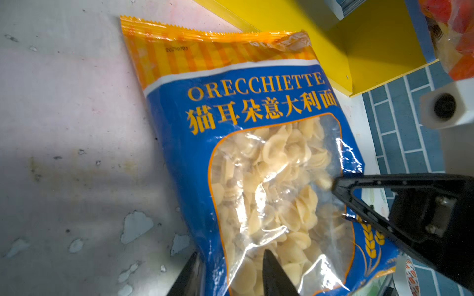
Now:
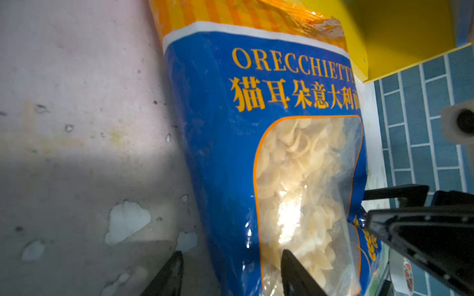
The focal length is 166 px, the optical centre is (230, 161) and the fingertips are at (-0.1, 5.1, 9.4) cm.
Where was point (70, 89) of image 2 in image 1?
[99, 137]
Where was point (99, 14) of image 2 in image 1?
[117, 84]
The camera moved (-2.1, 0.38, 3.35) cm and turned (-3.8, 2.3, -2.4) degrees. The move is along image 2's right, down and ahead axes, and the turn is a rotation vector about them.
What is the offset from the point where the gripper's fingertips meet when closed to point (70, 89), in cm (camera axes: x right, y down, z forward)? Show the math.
In image 1: (99, 137)
Lens distortion: small, but non-square pixels can throw off triangulation
Estimated depth ≈ 7.6 cm
Right of the camera ≈ -7.3 cm
Down from the camera ≈ -3.1 cm
From the fingertips = (right, down, depth) − fingertips = (-7.3, -3.1, 7.6) − (-0.1, 5.1, 9.4) = (-7.2, -8.2, -1.8) cm
If I closed now, would that point be between the fingertips? no
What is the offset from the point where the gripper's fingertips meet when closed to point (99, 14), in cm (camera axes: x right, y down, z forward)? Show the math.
In image 1: (117, 84)
Lens distortion: small
Corrected for the turn = (117, 84) rotated by (3.8, -2.3, 2.4) degrees = (106, 62)
Disparity in y = 62 − 14 = 48 px
Pixels from centre = 62 − 161 = -99 px
Depth = (focal length × move down − pixels from centre × move ahead) / disparity = (166 × 0.38 − (-99) × 3.35) / 48 = (63.08 − (-331.65)) / 48 = 394.73 / 48 = 8.2 cm
Right of the camera ≈ -6.4 cm
Down from the camera ≈ -6.8 cm
From the fingertips = (right, down, depth) − fingertips = (-6.4, -6.8, 8.2) − (-0.1, 5.1, 9.4) = (-6.3, -11.9, -1.2) cm
If I closed now, would that point be between the fingertips? no
